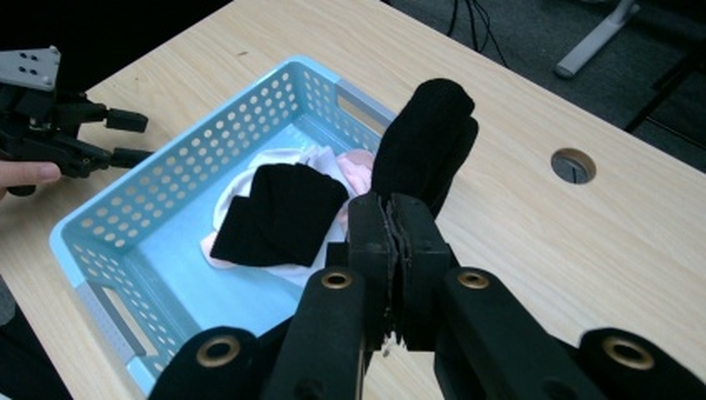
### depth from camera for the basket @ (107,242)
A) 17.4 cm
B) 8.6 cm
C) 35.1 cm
C)

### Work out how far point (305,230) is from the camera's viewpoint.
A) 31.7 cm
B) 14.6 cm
A)

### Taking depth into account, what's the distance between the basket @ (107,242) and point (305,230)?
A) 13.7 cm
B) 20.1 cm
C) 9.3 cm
B)

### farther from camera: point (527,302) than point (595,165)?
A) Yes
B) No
B)

